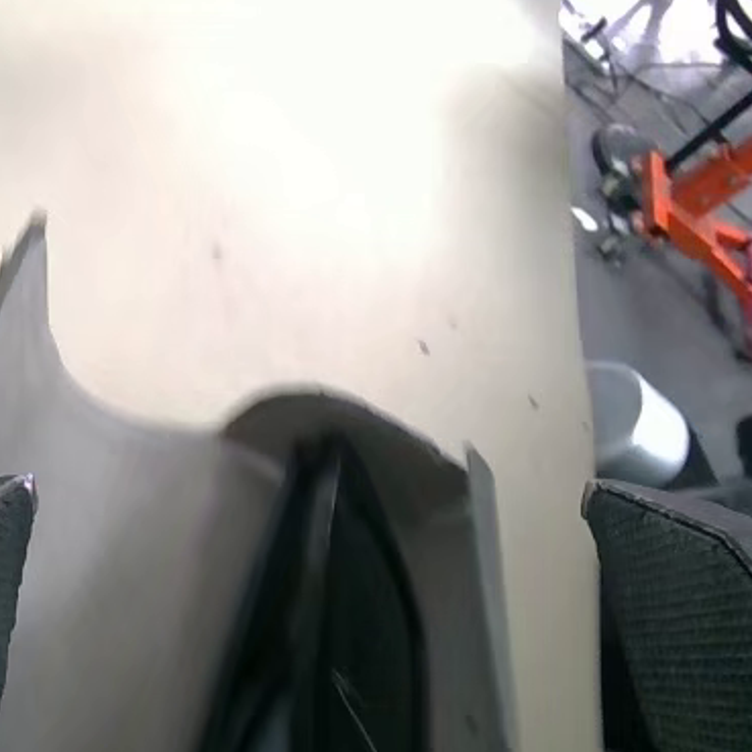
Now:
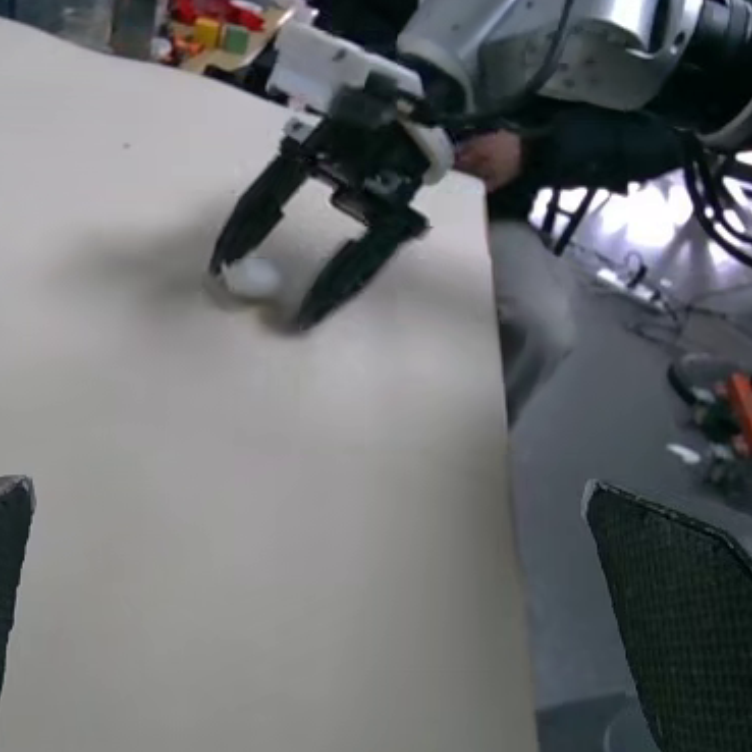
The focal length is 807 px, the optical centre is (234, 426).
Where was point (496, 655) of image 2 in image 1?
[545, 260]
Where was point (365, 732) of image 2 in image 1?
[442, 289]
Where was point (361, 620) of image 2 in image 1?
[437, 197]
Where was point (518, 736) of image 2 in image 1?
[560, 327]
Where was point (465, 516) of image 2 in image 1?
[523, 139]
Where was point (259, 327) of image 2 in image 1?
out of view
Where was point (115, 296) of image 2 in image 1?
out of view
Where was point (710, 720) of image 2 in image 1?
on the gripper
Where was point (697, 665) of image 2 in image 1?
on the gripper
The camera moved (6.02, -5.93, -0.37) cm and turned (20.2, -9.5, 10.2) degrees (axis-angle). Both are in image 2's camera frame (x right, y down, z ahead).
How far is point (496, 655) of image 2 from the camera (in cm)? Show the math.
Match in image 1: (545, 260)
Lens distortion: small
With the camera's turn undone = (545, 260) rotated by (-20.2, 9.5, -10.2) degrees = (690, 477)
Disparity in x = 690 - 496 = 194 px
Pixels from centre = 690 - 234 = 456 px
Depth = (focal length * move right - pixels from centre * move ahead) / disparity = (807 * 6.02 - 456 * (-0.37)) / 194 = (4858.14 - (-168.72)) / 194 = 5026.86 / 194 = 25.9 cm
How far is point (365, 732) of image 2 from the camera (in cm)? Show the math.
Match in image 1: (442, 289)
Lens distortion: small
With the camera's turn undone = (442, 289) rotated by (-20.2, 9.5, -10.2) degrees = (588, 527)
Disparity in x = 588 - 365 = 223 px
Pixels from centre = 588 - 234 = 354 px
Depth = (focal length * move right - pixels from centre * move ahead) / disparity = (807 * 6.02 - 354 * (-0.37)) / 223 = (4858.14 - (-130.98)) / 223 = 4989.12 / 223 = 22.4 cm
